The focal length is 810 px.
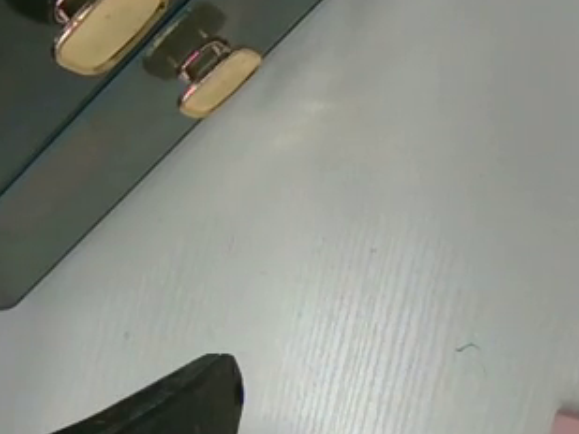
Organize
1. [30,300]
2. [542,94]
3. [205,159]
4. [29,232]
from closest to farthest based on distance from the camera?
[542,94] < [29,232] < [205,159] < [30,300]

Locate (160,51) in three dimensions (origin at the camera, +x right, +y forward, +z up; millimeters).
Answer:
(-46, 328, 62)

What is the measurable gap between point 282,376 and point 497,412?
103mm

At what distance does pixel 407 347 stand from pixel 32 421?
0.196 metres

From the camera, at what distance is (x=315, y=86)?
388mm

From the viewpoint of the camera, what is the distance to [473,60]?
0.361 metres

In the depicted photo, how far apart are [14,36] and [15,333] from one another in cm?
20.7

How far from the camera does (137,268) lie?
41.7cm

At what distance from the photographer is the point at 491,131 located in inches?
14.02

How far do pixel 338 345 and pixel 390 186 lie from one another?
0.077m

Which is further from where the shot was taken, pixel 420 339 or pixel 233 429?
pixel 420 339

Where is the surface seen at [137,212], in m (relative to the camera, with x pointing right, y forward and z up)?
(-0.070, 0.419, 0.001)

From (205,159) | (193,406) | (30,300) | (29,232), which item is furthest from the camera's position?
(30,300)

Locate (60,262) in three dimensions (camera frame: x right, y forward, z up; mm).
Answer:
(-108, 432, -24)

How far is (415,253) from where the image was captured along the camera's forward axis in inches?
14.39

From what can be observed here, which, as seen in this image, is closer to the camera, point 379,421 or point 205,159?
point 379,421

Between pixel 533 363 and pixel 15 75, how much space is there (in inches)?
8.91

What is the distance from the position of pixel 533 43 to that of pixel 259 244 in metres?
0.156

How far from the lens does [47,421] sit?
1.413 ft

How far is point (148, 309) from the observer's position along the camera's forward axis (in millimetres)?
414

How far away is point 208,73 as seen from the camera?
13.76 inches

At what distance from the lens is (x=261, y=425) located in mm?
388

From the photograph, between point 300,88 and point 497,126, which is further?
point 300,88
